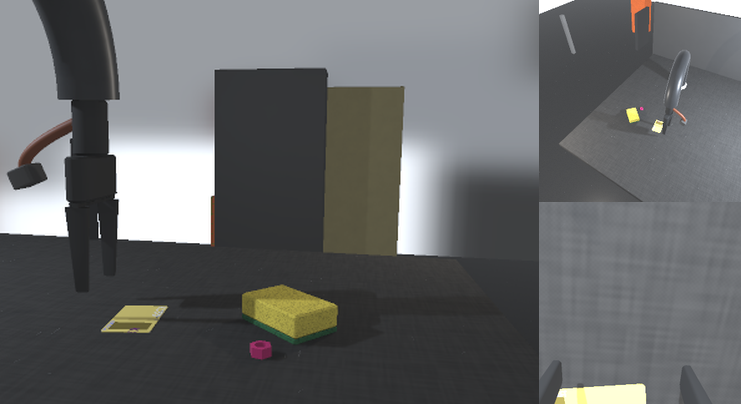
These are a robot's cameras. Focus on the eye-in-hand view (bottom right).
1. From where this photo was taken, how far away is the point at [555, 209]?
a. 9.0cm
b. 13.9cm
b
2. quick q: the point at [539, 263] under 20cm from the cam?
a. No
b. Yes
b
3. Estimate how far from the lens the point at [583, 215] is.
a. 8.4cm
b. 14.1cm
b
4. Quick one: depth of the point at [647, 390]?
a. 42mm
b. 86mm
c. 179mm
c
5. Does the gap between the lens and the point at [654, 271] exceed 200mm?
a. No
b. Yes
a
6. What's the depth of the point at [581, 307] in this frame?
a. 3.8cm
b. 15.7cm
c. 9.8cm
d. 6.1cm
b
